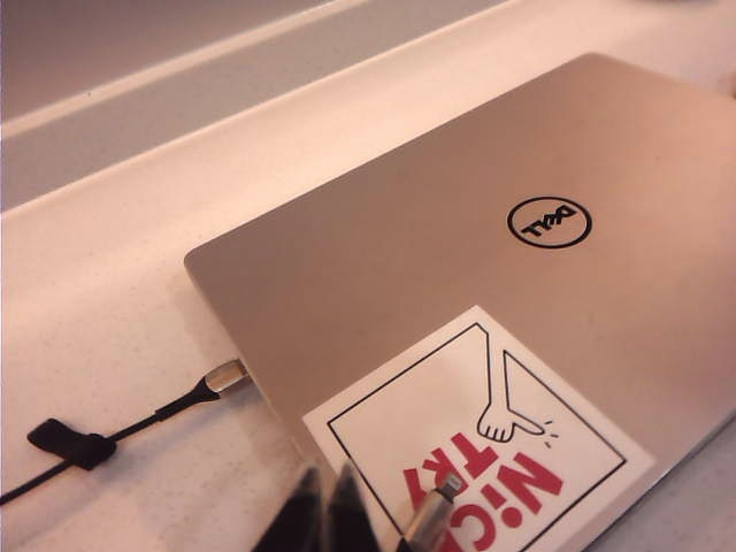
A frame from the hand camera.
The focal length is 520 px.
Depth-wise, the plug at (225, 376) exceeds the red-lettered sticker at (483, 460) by 5.0 centimetres.
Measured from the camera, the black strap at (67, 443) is 23.3 centimetres away.
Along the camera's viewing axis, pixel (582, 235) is 25.4 centimetres out.
